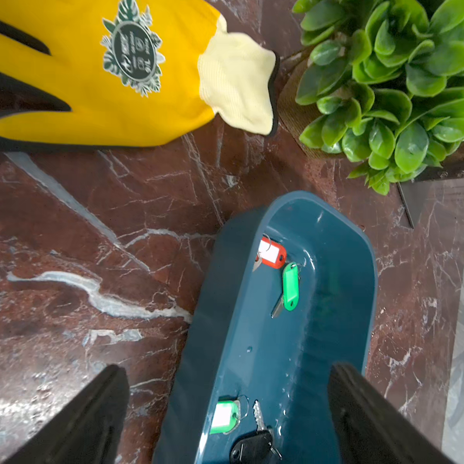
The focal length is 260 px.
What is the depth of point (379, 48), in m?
0.141
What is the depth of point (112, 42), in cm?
14.4
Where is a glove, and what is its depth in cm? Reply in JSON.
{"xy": [137, 71], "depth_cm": 15.6}
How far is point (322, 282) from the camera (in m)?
0.276
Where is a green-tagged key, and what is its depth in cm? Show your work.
Location: (292, 268)
Endpoints: (290, 262), (290, 310)
Apparent size = 310 - 262 = 48 px
True size: about 4.8 cm
Depth = focal length * true size / apparent size = 260 * 4.8 / 48 = 26.0 cm
